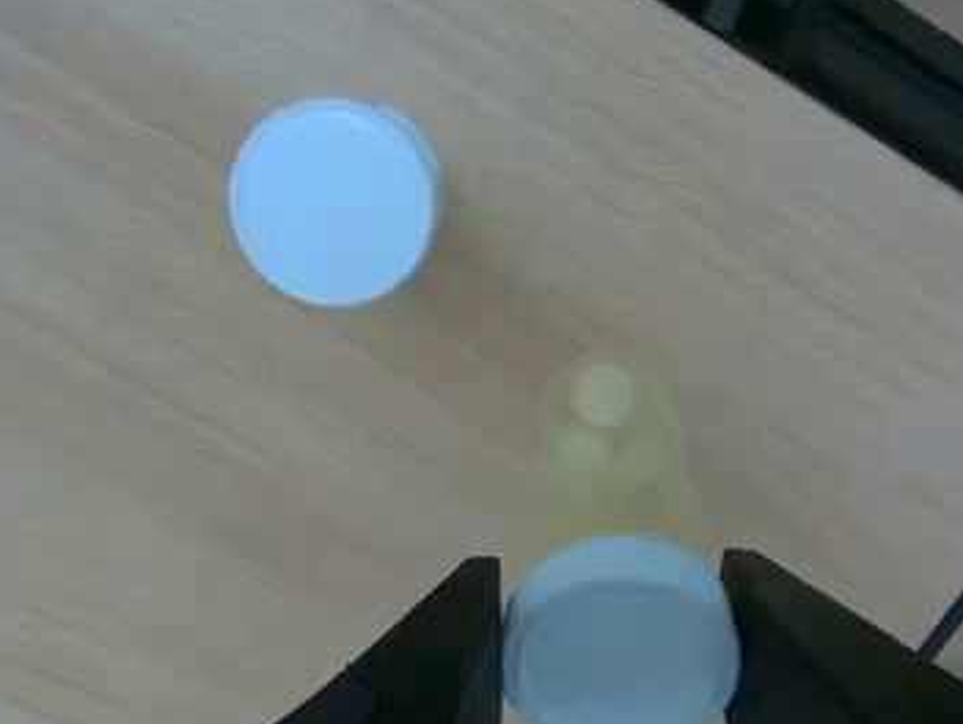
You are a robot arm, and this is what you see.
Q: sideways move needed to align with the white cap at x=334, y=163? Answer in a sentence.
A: Measured sideways from the fingers, the position of the white cap at x=334, y=163 is 0.033 m left.
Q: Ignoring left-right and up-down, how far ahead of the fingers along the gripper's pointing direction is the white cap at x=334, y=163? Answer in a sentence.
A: Projected onto the approach axis, the distance from the fingertips to the white cap at x=334, y=163 comes to 0.021 m.
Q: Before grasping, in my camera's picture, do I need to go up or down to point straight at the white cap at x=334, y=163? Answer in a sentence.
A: In image space, the end effector points at the white cap at x=334, y=163 after moving up.
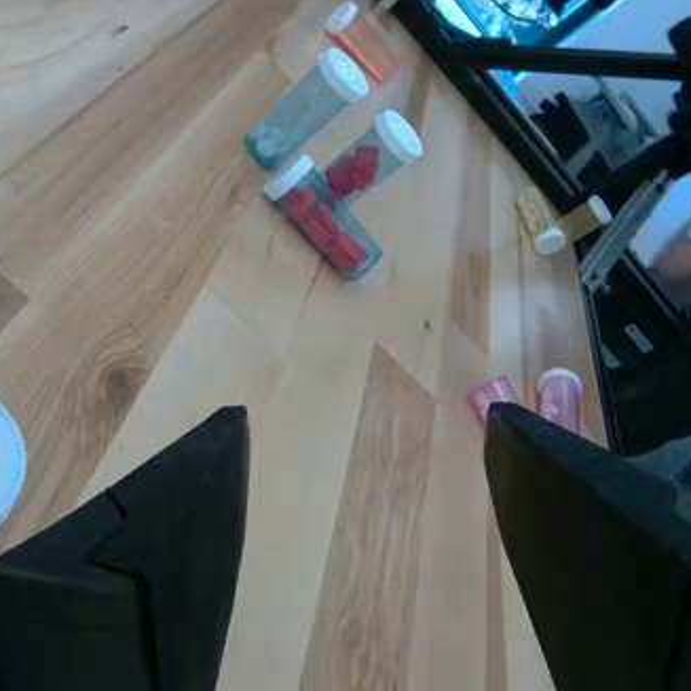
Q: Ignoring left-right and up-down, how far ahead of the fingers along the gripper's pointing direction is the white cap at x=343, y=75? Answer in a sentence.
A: Projected onto the approach axis, the distance from the fingertips to the white cap at x=343, y=75 comes to 0.228 m.
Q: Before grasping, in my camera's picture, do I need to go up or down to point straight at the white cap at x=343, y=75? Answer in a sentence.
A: In image space, the end effector points at the white cap at x=343, y=75 after moving up.
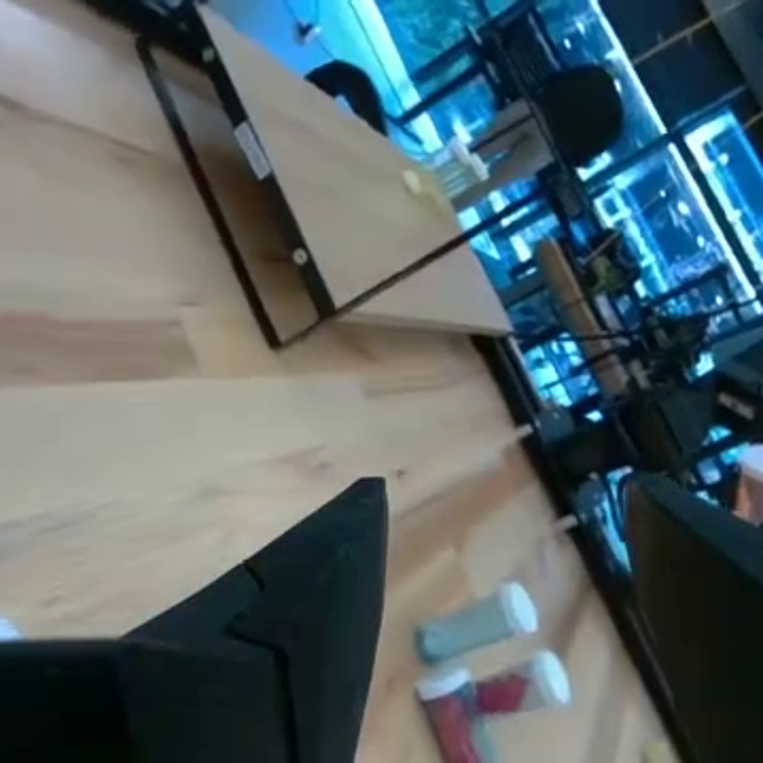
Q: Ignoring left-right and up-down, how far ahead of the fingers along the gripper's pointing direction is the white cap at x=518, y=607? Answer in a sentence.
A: Projected onto the approach axis, the distance from the fingertips to the white cap at x=518, y=607 comes to 0.196 m.
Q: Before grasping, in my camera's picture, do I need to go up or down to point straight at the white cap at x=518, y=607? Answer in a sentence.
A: In image space, the end effector points at the white cap at x=518, y=607 after moving down.
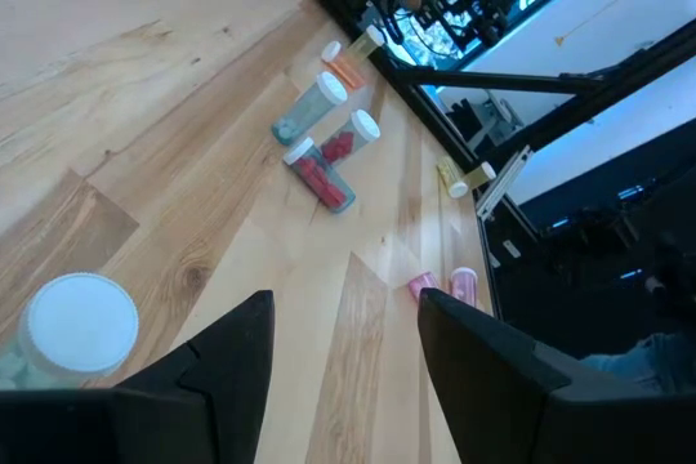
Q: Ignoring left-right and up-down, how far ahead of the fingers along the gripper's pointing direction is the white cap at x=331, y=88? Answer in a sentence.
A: Projected onto the approach axis, the distance from the fingertips to the white cap at x=331, y=88 comes to 0.228 m.
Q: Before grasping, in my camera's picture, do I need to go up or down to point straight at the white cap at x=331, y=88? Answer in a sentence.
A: In image space, the end effector points at the white cap at x=331, y=88 after moving up.
